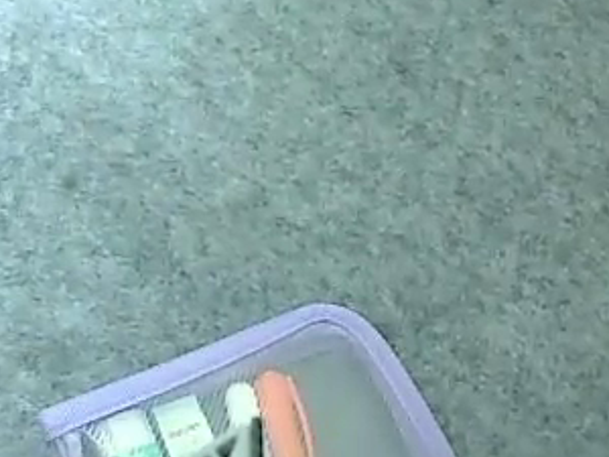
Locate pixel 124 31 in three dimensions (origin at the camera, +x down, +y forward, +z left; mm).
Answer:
(-78, 376, 71)

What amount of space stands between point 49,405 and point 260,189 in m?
0.114

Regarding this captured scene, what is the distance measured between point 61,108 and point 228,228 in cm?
7.7

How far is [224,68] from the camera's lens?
381 millimetres

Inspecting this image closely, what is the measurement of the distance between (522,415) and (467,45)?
169 mm

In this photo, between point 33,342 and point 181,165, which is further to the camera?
point 181,165

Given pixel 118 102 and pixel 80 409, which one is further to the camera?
pixel 118 102

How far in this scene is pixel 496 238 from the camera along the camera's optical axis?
380 mm

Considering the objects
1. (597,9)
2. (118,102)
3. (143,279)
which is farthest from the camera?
(597,9)

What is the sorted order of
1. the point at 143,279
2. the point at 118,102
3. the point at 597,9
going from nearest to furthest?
1. the point at 143,279
2. the point at 118,102
3. the point at 597,9

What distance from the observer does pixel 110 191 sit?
0.345 m

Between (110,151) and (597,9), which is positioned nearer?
(110,151)

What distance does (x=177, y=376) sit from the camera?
0.322m

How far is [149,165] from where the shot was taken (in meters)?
0.353

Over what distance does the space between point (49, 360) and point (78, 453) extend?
0.111ft

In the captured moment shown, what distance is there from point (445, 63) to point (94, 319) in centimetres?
19.3

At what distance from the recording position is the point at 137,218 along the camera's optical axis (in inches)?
13.54

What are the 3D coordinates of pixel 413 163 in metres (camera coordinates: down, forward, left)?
(-0.027, 0.385, -0.045)

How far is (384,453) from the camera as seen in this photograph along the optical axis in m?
0.330

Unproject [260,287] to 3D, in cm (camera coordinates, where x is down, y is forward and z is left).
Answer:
(2.2, 34.4, 1.6)

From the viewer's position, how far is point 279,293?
34.5 centimetres

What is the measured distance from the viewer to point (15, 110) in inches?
13.76

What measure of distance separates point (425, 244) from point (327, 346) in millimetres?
62
